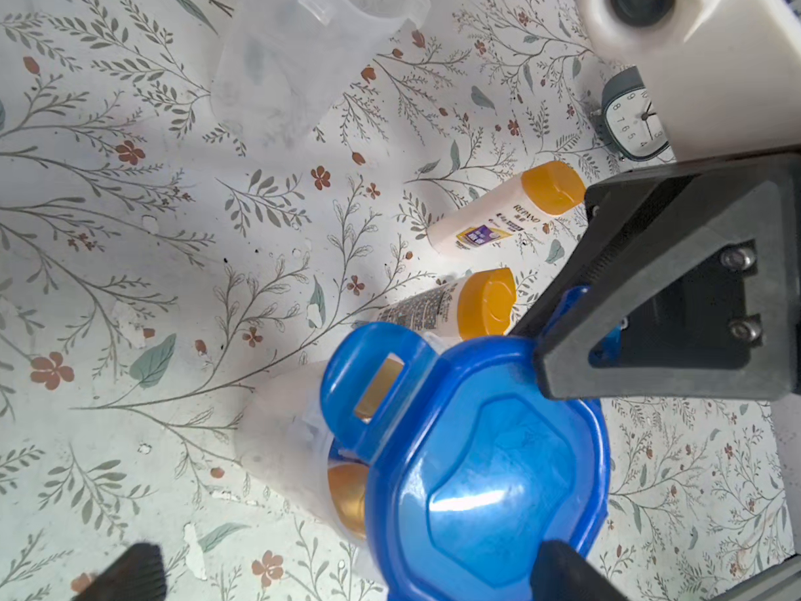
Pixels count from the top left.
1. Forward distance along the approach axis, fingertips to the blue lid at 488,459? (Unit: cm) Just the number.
3.3
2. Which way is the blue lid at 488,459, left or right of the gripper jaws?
right
